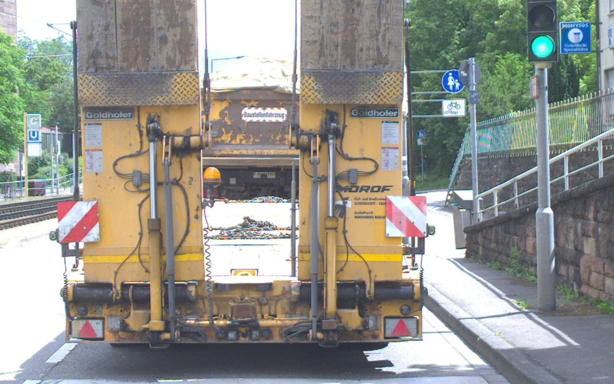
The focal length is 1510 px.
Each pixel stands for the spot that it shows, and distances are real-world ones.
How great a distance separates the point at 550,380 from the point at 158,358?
3.40 m

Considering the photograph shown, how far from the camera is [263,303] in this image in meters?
10.4

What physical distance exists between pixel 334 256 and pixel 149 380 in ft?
5.27

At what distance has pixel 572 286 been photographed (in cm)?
1567

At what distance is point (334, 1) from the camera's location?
10010 millimetres

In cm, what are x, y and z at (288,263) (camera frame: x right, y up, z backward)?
(-13, -52, -1105)

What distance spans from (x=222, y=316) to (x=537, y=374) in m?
2.16

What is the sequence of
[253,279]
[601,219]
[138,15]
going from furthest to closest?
[601,219] → [253,279] → [138,15]

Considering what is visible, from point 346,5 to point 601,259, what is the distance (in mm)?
5439

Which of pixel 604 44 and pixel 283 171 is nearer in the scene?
pixel 283 171

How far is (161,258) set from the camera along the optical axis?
33.0 feet

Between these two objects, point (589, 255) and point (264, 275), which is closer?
point (264, 275)

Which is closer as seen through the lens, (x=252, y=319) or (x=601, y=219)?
(x=252, y=319)

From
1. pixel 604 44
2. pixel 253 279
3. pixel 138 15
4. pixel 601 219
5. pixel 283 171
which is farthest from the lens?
pixel 604 44

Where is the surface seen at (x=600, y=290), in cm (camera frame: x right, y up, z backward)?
(281, -94, -1454)

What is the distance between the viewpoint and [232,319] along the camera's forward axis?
1052 centimetres

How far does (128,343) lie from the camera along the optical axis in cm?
1038

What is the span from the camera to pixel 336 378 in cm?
1070

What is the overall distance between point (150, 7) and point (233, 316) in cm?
217

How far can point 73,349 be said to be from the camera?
12467 mm

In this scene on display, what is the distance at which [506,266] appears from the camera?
781 inches

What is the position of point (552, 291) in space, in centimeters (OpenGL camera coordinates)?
(263, -106, -1623)

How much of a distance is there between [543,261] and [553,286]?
2.09 feet
